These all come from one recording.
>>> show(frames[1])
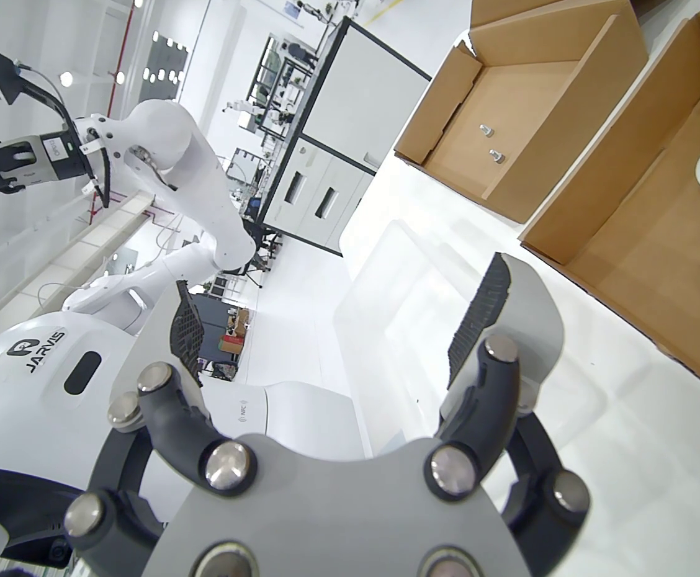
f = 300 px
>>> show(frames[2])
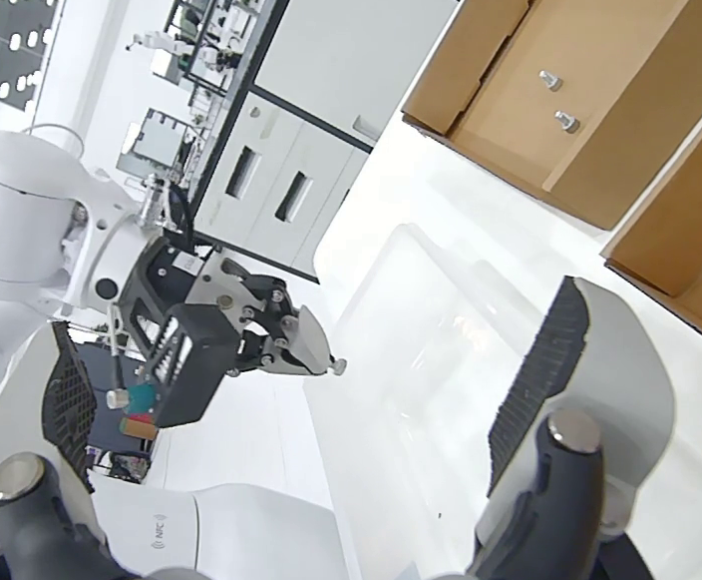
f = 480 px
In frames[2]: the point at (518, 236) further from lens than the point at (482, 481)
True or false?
True
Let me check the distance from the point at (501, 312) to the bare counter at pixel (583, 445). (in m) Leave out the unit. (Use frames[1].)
0.240
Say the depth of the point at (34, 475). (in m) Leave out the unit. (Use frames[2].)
0.071
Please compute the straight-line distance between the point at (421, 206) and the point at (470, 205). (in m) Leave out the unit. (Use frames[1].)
0.126
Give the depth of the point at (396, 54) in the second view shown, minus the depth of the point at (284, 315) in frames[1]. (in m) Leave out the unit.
-2.712
